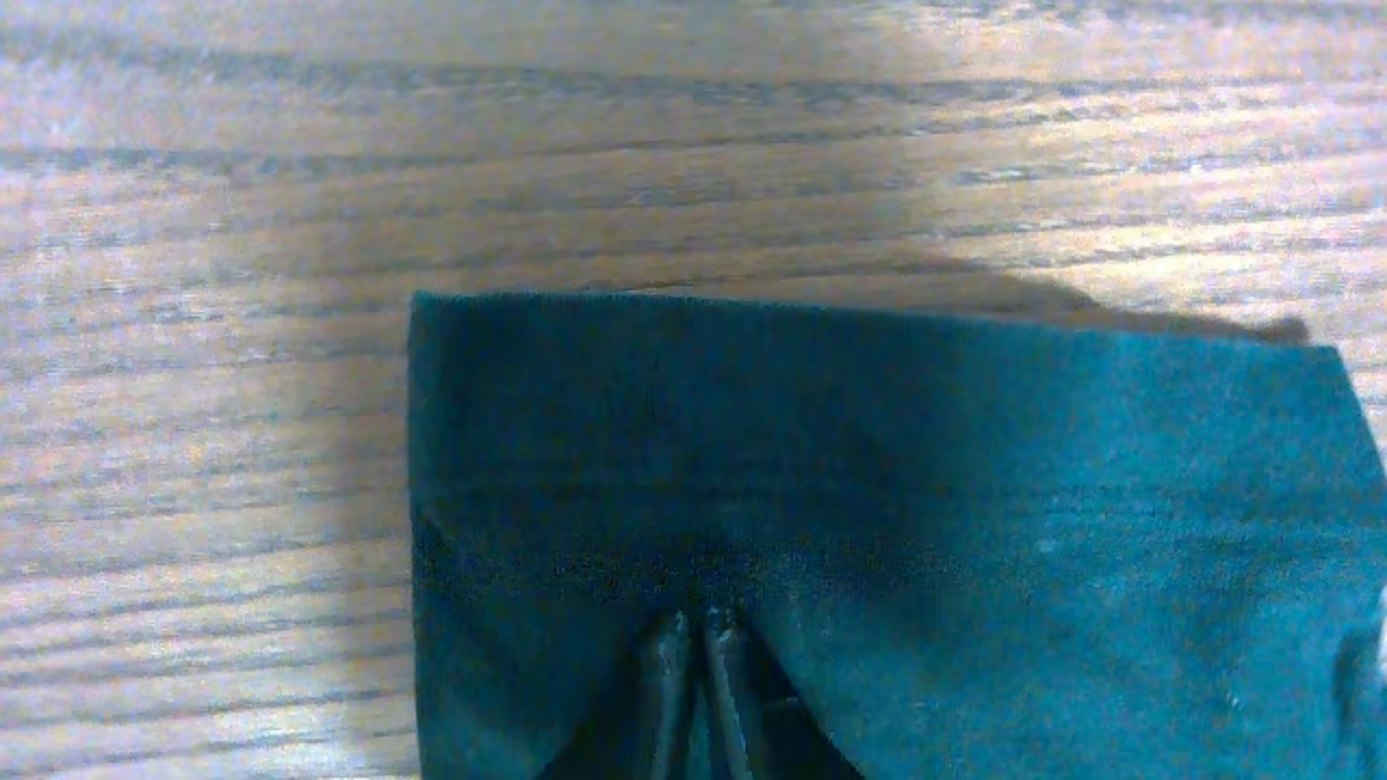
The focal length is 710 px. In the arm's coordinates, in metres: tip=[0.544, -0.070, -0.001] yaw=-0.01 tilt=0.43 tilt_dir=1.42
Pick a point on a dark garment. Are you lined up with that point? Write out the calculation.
Dark garment: pixel (1032, 527)
Spot straight below the gripper: (690, 629)
Error right in the picture: about 0.048 m
Error up in the picture: about 0.014 m
Picture right, in the arm's axes = (cos(yaw), sin(yaw)) = (cos(-0.01), sin(-0.01)) = (1.000, -0.010)
Picture up, in the arm's axes = (-sin(yaw), cos(yaw)) = (0.010, 1.000)
Move = error right * picture right + error up * picture up = 0.048 * (1.000, -0.010) + 0.014 * (0.010, 1.000) = (0.048, 0.014) m
New position = tip + move = (0.544, -0.070) + (0.048, 0.014) = (0.592, -0.056) m
Length of the move = sqrt(0.048^2 + 0.014^2) = 0.050 m
Lined up (within 0.02 m)? 0.050 >= 0.02, so no
